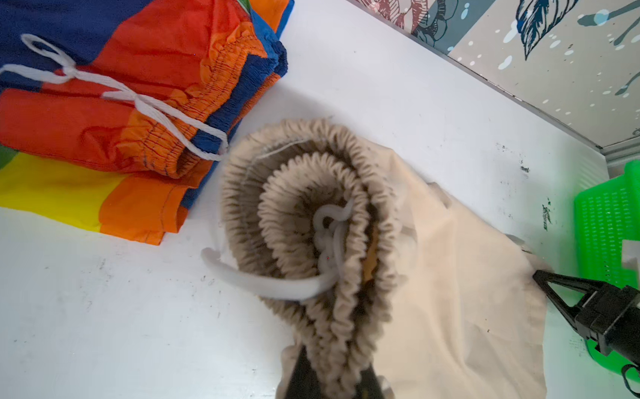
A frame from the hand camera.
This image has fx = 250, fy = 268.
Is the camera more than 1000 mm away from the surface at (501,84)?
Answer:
Nope
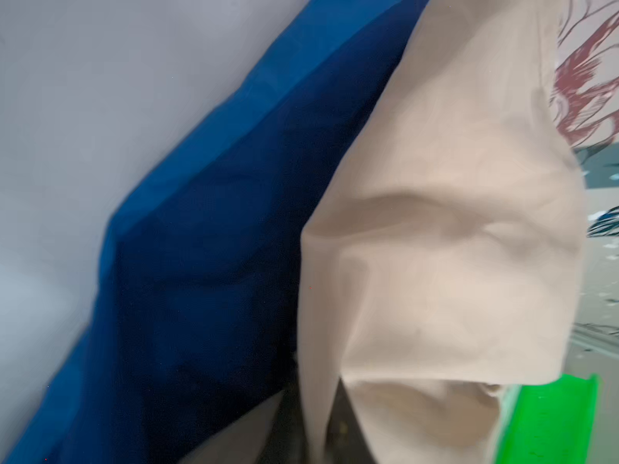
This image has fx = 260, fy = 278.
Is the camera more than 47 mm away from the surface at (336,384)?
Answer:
Yep
